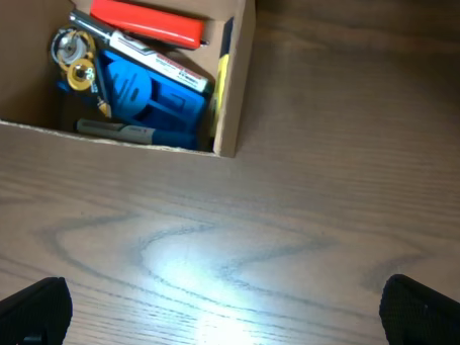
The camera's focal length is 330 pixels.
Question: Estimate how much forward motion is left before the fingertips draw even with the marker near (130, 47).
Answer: 24.1cm.

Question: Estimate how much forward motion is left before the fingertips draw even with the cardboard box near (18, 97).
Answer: 21.2cm.

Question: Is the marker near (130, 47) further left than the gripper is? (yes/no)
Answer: Yes.

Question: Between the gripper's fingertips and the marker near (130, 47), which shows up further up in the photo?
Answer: The marker near (130, 47).

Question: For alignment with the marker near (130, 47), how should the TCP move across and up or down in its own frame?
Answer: 8.4cm left, 5.9cm up.

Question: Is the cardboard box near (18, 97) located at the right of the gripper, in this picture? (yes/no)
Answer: No.

